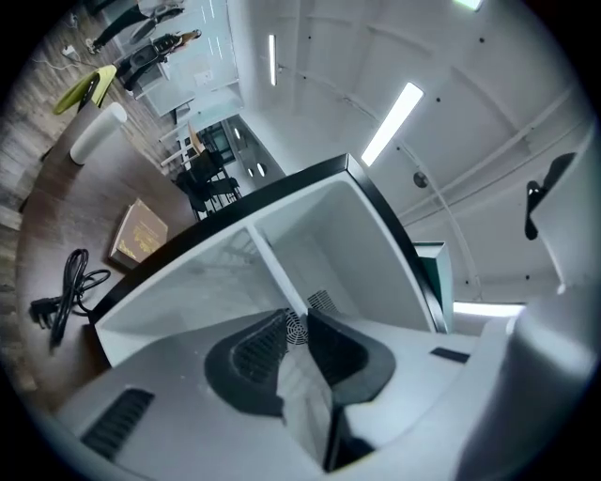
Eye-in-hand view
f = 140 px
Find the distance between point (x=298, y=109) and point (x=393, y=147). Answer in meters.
2.44

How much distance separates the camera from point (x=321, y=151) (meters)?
2.75

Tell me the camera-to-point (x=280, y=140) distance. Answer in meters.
2.89

